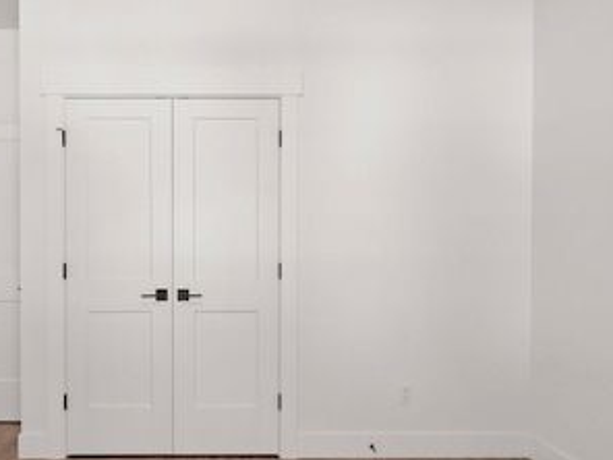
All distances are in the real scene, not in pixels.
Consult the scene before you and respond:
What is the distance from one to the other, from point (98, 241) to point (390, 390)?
2.06 metres

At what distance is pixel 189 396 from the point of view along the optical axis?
340cm

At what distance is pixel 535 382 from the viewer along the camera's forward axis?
3.62 meters

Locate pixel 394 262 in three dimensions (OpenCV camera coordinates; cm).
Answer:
(53, 22, 362)

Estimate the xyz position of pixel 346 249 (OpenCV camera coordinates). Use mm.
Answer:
(231, 138, 3589)

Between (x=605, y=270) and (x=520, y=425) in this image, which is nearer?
(x=605, y=270)

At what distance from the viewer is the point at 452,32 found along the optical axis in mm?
3761

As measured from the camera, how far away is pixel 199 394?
3.42 metres

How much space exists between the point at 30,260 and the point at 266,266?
1467 mm

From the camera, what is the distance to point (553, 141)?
3.57 m

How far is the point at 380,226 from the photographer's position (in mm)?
3623

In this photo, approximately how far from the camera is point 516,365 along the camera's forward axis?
3681 millimetres

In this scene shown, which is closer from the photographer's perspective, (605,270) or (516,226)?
(605,270)

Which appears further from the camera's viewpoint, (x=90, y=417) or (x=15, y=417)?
(x=15, y=417)

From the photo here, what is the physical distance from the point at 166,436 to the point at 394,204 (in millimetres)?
2035

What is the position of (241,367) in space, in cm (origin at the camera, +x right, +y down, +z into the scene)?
(-42, 88, 346)

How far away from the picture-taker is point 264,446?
3.43 m

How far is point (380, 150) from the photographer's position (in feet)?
12.0

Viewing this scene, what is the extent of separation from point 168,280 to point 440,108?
6.57ft

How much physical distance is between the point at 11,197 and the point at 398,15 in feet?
9.73

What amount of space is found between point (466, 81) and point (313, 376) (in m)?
2.07
